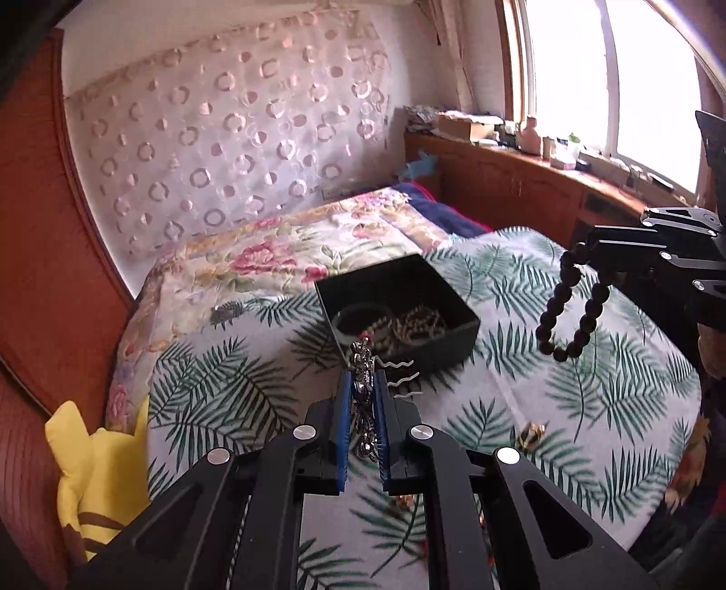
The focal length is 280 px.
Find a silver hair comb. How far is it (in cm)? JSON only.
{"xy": [363, 363], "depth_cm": 13.1}
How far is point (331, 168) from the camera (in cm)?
191.9
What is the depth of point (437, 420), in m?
0.231
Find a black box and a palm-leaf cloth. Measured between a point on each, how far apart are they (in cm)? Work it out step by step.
Black box: pixel (453, 347), depth ≈ 24.6 cm
Palm-leaf cloth: pixel (227, 400), depth ≈ 26.5 cm
Difference across the image ≈ 23.8 cm
Depth difference = 26.5 - 24.6 = 1.9 cm
Straight-line distance = √(difference across the image² + depth difference²) = √(23.8² + 1.9²) = 23.9 cm
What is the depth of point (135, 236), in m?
1.500
